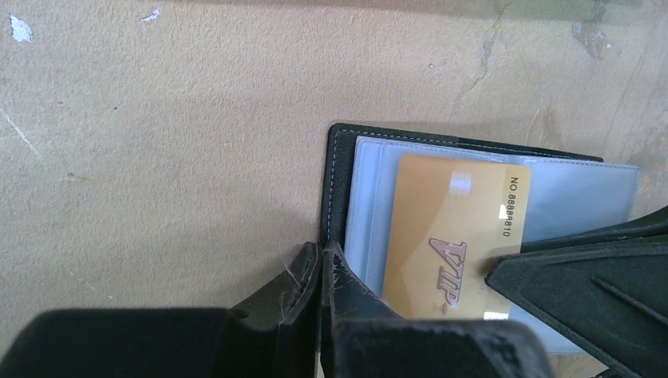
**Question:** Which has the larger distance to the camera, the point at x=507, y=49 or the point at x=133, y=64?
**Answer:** The point at x=507, y=49

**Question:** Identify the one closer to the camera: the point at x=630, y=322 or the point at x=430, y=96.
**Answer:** The point at x=630, y=322

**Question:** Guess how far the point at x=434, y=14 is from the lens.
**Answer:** 15.8 centimeters

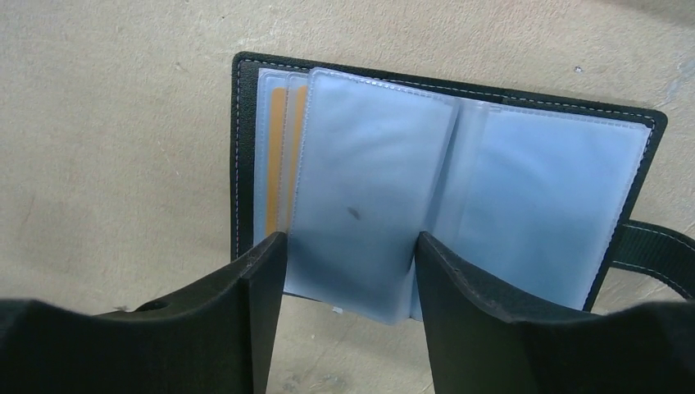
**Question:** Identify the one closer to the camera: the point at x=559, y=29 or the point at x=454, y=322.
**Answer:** The point at x=454, y=322

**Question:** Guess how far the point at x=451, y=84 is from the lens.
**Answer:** 13.2 centimeters

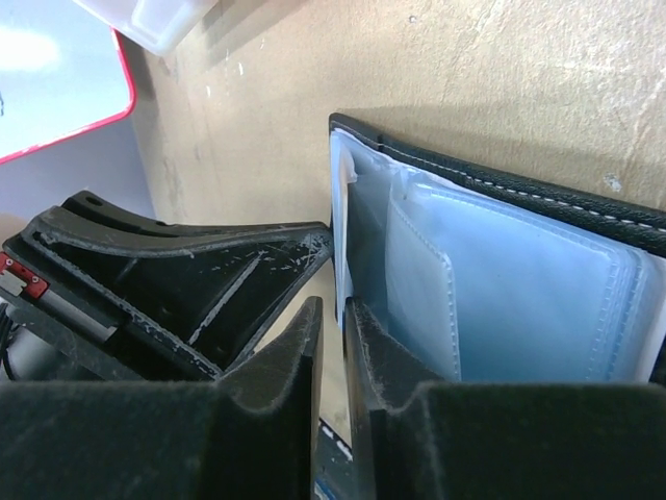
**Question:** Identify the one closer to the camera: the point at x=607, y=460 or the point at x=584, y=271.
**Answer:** The point at x=607, y=460

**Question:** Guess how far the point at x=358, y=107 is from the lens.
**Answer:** 17.7 centimeters

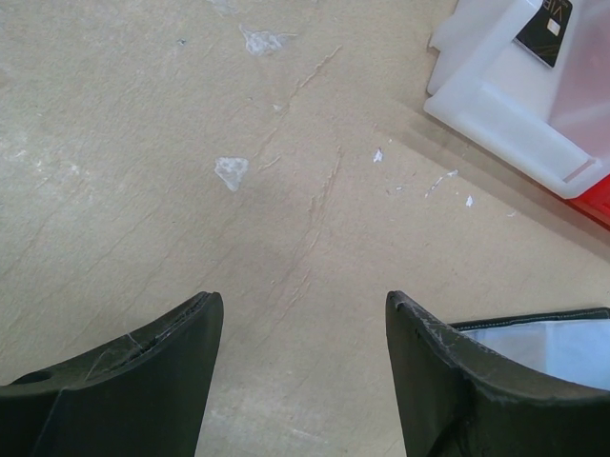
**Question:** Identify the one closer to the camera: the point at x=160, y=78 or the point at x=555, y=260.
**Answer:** The point at x=160, y=78

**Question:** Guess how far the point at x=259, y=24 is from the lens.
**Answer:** 21.3 centimeters

